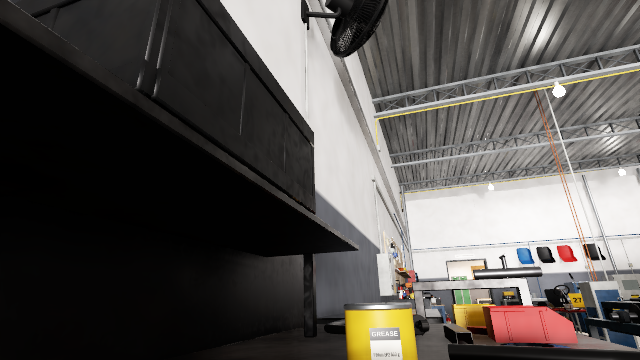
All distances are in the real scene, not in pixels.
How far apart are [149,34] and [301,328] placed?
1126 millimetres

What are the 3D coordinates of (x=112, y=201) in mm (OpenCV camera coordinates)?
(-284, 29, 436)

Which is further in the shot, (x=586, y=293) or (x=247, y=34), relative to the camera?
(x=586, y=293)

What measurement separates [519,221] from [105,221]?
12048 mm

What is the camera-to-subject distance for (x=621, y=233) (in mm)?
9423

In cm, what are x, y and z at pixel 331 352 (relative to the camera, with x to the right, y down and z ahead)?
(2.2, 33.5, 61.9)

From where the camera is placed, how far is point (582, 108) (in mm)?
6253

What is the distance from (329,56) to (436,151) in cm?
591.6

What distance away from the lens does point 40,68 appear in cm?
19.0

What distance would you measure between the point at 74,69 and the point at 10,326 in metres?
0.386

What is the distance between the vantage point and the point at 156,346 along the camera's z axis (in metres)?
0.583

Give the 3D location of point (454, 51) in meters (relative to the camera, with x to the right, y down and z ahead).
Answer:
(1.923, -1.837, 4.552)

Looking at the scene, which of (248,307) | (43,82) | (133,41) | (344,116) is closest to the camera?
(43,82)

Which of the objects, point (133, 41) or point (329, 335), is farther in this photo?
point (329, 335)

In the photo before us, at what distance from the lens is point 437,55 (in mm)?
4623

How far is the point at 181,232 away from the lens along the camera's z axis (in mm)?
637

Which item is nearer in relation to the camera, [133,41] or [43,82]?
[43,82]

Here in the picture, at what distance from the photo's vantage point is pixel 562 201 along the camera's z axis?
33.343 feet

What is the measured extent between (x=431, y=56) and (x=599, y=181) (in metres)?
9.213

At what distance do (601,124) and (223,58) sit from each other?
9026 millimetres

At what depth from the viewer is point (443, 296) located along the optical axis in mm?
10329

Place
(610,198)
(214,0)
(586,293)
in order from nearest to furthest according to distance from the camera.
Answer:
(214,0), (586,293), (610,198)

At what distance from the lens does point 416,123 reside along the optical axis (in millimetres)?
6566
